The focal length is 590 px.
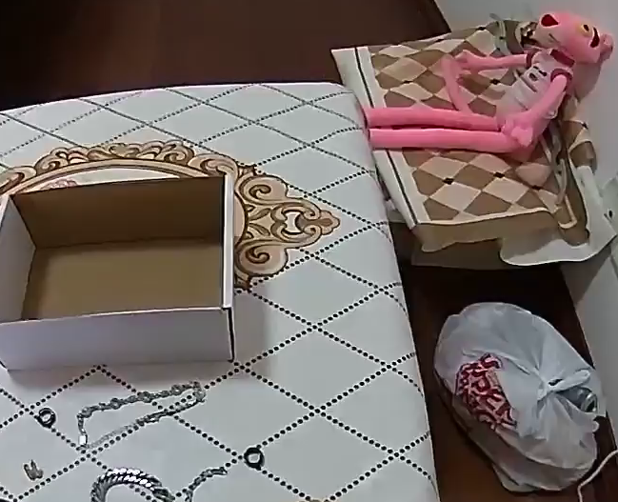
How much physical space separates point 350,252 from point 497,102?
651 millimetres

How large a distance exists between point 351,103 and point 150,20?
1.17 metres

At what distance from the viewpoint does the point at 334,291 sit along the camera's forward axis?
1.504ft

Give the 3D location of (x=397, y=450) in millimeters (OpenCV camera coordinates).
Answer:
(61, 134, 380)

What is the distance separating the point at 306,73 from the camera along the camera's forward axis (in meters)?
1.40

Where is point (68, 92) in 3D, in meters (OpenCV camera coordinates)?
(-0.574, -0.415, 1.325)

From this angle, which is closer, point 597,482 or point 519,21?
point 597,482

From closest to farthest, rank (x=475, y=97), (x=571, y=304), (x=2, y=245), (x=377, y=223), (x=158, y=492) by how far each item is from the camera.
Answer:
(x=158, y=492), (x=2, y=245), (x=377, y=223), (x=571, y=304), (x=475, y=97)

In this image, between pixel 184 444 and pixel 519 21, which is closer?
pixel 184 444

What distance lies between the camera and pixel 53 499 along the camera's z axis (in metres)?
0.34

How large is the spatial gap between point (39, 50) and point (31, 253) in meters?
1.26

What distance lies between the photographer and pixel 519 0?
1050 mm

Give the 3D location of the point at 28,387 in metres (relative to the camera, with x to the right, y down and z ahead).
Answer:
(-0.209, 0.090, 0.392)

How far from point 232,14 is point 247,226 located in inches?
50.06

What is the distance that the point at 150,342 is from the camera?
1.268 ft

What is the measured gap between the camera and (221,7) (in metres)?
1.60

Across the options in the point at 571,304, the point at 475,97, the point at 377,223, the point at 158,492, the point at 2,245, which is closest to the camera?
the point at 158,492

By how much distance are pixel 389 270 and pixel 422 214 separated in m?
0.38

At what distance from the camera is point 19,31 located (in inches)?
59.95

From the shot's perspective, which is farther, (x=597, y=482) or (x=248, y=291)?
(x=597, y=482)

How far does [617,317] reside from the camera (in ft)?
2.58

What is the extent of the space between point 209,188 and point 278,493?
0.23m

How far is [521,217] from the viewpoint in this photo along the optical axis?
827mm
